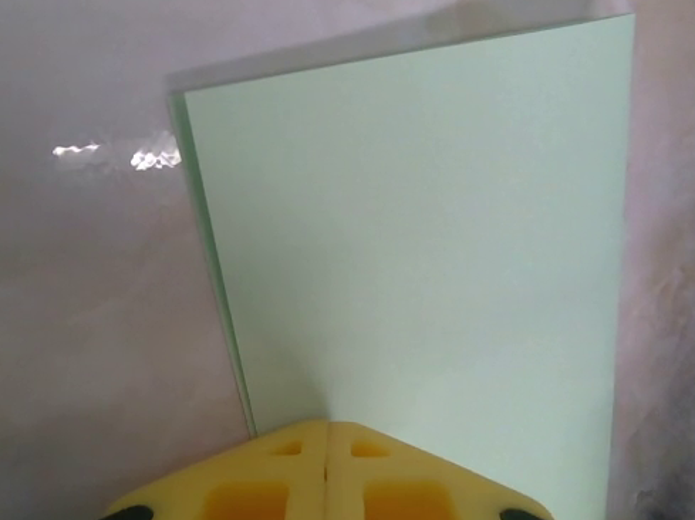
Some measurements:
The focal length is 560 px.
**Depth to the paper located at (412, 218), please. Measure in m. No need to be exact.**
0.08

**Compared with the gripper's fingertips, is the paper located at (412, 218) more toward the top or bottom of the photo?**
top

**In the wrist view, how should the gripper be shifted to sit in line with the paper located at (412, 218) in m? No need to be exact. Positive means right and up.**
0.01, 0.04

